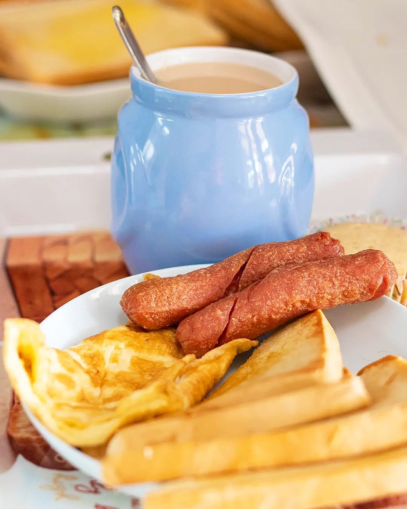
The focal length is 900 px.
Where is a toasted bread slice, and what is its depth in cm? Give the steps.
Pixel: (225, 425)
Endpoints: (103, 462), (363, 387)
Apparent size = sqrt((363 - 103)**2 + (462 - 387)**2) = 271 px
Physical size ~ 9.6 cm
Depth = focal length * physical size / apparent size = 900 * 9.6 / 271 = 31.9 cm
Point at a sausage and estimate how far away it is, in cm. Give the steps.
Pixel: (218, 280)
Endpoints: (126, 314), (335, 239)
Apparent size = sqrt((335 - 126)**2 + (314 - 239)**2) = 222 px
Physical size ~ 9.9 cm
Depth = focal length * physical size / apparent size = 900 * 9.9 / 222 = 40.1 cm
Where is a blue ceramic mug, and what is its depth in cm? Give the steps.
Pixel: (208, 166)
Endpoints: (120, 246), (297, 85)
Apparent size = sqrt((297 - 120)**2 + (246 - 85)**2) = 239 px
Physical size ~ 11.2 cm
Depth = focal length * physical size / apparent size = 900 * 11.2 / 239 = 42.2 cm
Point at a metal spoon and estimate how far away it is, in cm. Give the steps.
Pixel: (132, 45)
Endpoints: (112, 7), (152, 82)
Apparent size = sqrt((152 - 112)**2 + (82 - 7)**2) = 85 px
Physical size ~ 4.1 cm
Depth = focal length * physical size / apparent size = 900 * 4.1 / 85 = 43.4 cm
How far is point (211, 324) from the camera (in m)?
0.381
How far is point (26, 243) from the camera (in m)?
0.508
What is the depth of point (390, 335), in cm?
39.2
